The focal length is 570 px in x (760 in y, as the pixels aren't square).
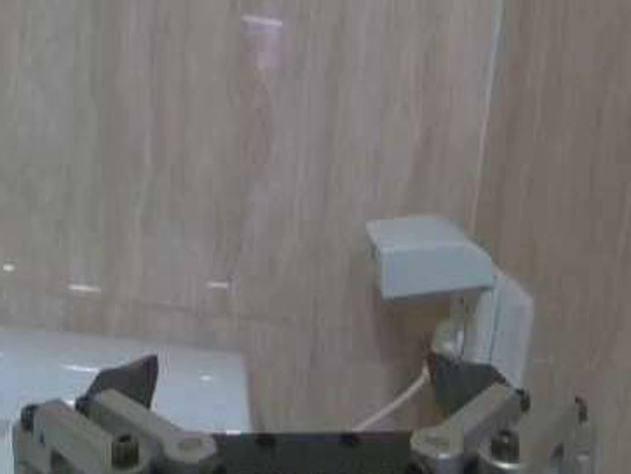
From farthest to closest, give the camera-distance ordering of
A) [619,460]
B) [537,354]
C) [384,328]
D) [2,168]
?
[384,328]
[2,168]
[537,354]
[619,460]

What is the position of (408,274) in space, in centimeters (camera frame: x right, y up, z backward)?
(9.0, -2.7, -56.8)

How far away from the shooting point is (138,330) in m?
0.676

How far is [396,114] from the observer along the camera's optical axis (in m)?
0.682

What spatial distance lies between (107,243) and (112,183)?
2.12 inches

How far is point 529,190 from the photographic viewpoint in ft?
1.993

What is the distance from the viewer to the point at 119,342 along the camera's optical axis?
61.1 centimetres

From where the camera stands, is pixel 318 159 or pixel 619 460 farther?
pixel 318 159

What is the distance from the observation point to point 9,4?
0.597 metres

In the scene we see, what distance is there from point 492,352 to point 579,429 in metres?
0.436

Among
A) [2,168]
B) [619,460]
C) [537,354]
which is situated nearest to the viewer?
[619,460]

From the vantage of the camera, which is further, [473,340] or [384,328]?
[384,328]

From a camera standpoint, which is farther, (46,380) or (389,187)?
(389,187)

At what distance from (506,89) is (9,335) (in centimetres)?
58.2

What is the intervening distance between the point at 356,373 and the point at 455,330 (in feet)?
0.502

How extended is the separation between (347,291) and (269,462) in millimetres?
566

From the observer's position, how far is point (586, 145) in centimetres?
52.2

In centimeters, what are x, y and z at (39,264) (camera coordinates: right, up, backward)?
(-32.7, -2.4, -64.7)

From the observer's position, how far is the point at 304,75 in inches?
25.92

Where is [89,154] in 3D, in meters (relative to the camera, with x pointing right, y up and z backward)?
(-0.263, 0.072, -0.636)

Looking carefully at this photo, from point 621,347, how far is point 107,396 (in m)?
0.430

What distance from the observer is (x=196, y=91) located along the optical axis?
0.643 metres

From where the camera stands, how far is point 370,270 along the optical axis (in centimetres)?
70.8
